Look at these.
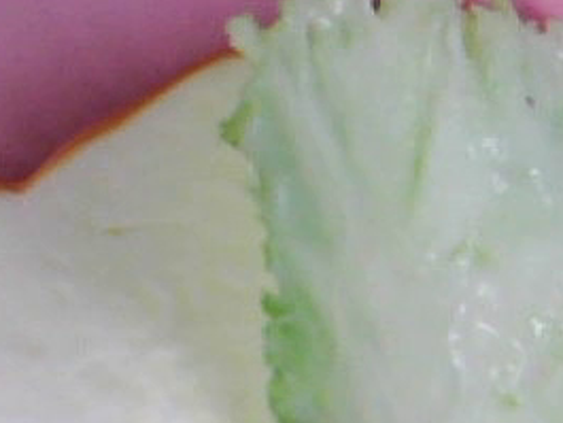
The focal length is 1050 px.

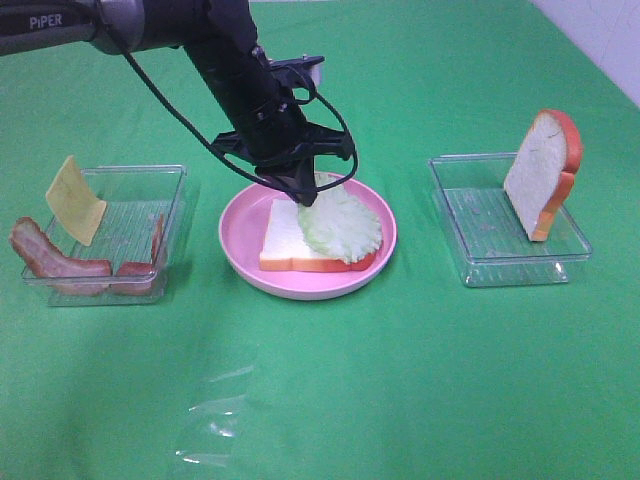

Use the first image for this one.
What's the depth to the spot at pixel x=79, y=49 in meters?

approximately 0.175 metres

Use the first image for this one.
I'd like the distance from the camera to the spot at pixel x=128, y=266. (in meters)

approximately 0.157 metres

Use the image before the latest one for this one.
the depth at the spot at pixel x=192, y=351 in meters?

approximately 0.160 metres

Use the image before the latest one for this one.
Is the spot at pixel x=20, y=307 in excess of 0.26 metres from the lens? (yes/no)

no

